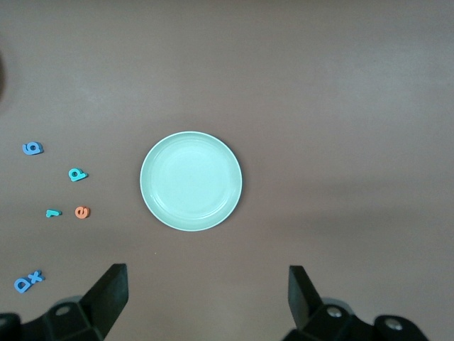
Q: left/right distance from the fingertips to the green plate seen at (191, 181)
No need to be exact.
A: left 6 cm
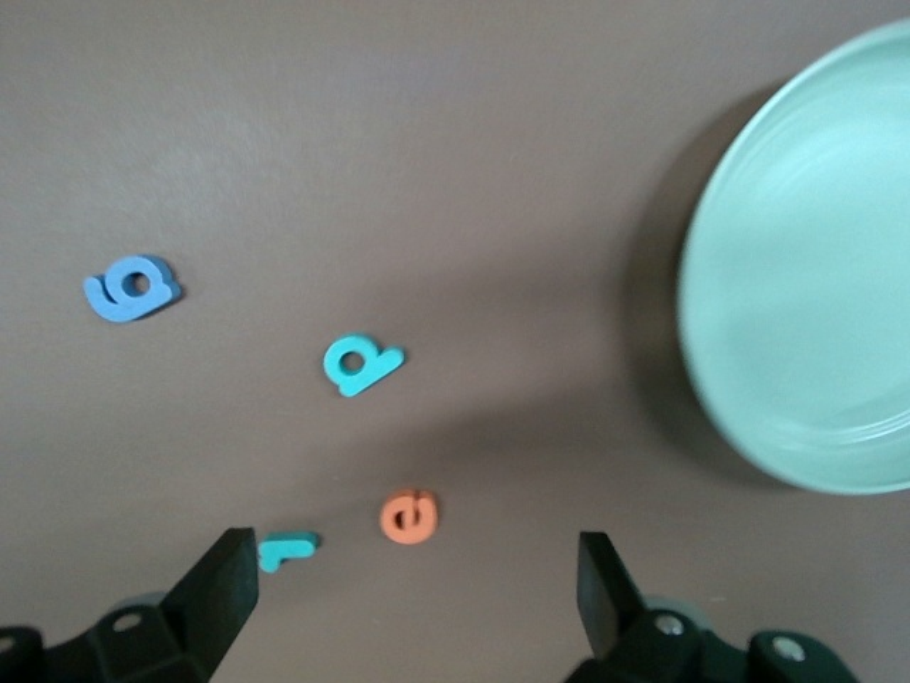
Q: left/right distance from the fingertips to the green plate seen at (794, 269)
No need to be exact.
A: right 17 cm
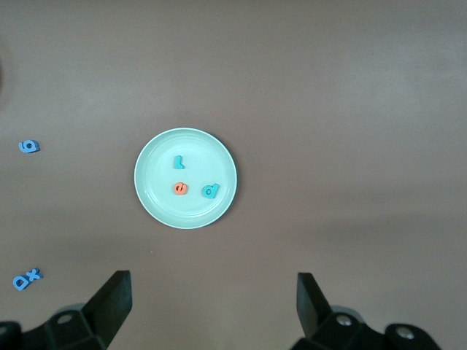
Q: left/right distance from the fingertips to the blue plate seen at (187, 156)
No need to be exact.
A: left 8 cm
